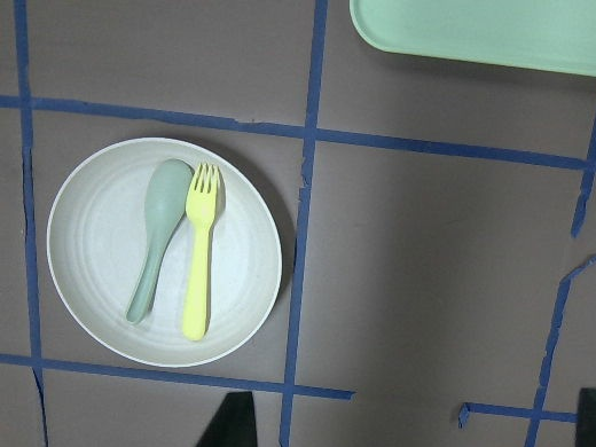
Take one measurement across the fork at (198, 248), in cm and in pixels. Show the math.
Real span ≈ 15.7 cm
Edges: (191, 339), (205, 162)
Span in pixels = √((205 − 191)² + (339 − 162)²) = 178 px
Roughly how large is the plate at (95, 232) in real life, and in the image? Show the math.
Real span ≈ 19.7 cm
Edges: (47, 252), (280, 252)
Span in pixels = 280 − 47 = 233 px
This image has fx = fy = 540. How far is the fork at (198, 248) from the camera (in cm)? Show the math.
Distance = focal length × real span / span in pixels = 540 × 15.7 / 178 = 47.6 cm
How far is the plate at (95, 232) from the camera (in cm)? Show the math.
Distance = focal length × real span / span in pixels = 540 × 19.7 / 233 = 45.7 cm
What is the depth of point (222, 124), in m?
0.447
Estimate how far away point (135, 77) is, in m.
0.437
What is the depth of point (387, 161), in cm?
45.3
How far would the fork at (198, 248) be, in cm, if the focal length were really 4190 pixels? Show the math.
Distance = focal length × real span / span in pixels = 4190 × 15.7 / 178 = 369.6 cm
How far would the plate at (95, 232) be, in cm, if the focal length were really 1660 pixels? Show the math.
Distance = focal length × real span / span in pixels = 1660 × 19.7 / 233 = 140.4 cm
